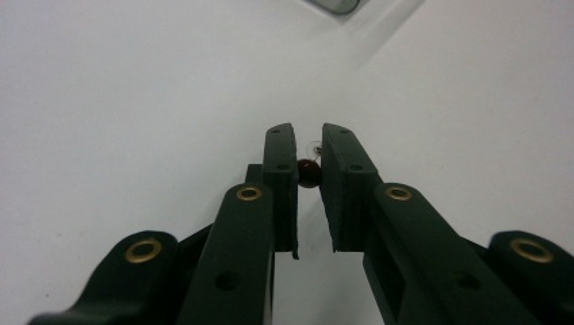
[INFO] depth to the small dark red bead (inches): 4
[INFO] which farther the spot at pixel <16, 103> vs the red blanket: Red blanket not found.
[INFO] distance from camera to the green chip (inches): Not visible.
